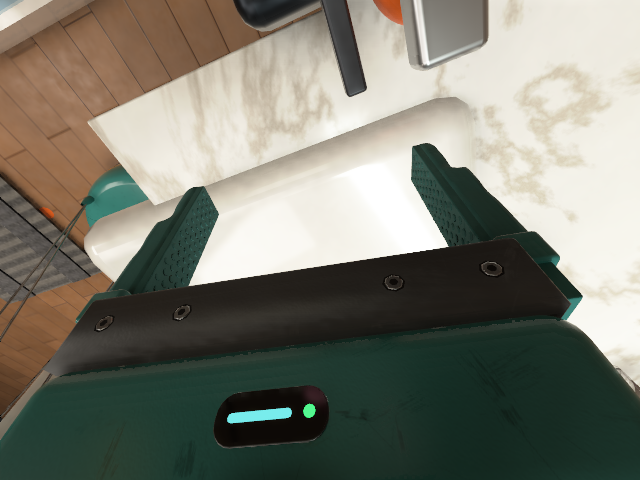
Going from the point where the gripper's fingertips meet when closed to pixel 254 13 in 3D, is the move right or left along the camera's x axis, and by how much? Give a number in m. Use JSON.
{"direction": "left", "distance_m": 0.029}

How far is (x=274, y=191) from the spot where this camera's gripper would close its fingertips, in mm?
104

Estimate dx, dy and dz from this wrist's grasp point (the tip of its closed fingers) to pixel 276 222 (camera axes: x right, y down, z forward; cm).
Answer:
(-3.5, 1.5, 11.3)

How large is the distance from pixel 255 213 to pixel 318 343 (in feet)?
0.708

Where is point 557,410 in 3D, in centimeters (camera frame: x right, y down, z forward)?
(3.3, 2.4, 3.8)

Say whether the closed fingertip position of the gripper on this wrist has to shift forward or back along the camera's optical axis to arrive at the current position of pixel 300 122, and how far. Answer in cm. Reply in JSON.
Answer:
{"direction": "forward", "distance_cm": 8.1}

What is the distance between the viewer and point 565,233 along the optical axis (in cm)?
30.4

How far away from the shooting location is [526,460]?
0.035 meters

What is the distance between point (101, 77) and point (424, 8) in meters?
1.321

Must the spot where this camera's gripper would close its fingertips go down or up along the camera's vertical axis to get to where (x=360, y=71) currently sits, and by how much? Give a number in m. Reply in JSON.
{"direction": "up", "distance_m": 0.062}

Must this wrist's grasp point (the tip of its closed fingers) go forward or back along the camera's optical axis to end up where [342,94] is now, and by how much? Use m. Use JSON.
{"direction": "forward", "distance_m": 0.070}

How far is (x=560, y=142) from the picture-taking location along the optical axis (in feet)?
0.805

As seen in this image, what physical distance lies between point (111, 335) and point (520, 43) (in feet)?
0.967

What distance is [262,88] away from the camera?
215mm

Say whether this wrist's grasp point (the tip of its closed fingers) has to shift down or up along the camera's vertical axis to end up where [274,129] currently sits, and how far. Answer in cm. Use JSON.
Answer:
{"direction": "up", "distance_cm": 6.3}

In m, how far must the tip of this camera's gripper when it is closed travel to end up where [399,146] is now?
0.116

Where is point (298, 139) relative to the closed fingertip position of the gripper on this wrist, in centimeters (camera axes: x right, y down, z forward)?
(-1.2, -5.6, 8.9)

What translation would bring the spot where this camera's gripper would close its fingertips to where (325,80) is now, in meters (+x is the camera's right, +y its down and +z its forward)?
(0.011, -0.093, 0.064)

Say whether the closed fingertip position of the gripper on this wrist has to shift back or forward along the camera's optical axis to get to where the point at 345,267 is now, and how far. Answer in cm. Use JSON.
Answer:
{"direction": "back", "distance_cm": 8.3}

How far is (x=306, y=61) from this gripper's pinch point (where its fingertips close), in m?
0.118
